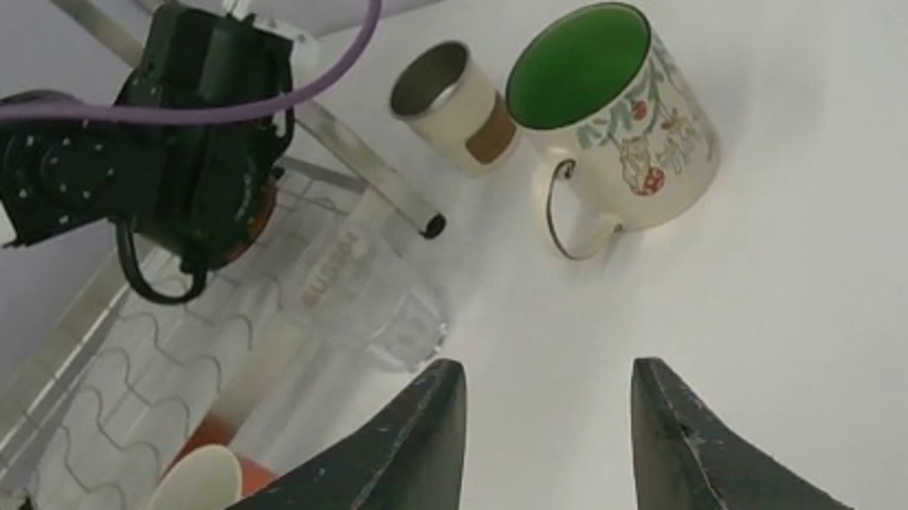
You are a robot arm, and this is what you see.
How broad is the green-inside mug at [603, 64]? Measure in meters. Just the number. 0.10
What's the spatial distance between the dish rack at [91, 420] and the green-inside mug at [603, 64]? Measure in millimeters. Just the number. 504
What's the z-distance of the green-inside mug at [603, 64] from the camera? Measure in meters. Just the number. 0.56
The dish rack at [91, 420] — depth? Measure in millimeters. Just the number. 695
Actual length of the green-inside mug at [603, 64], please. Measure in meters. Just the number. 0.14
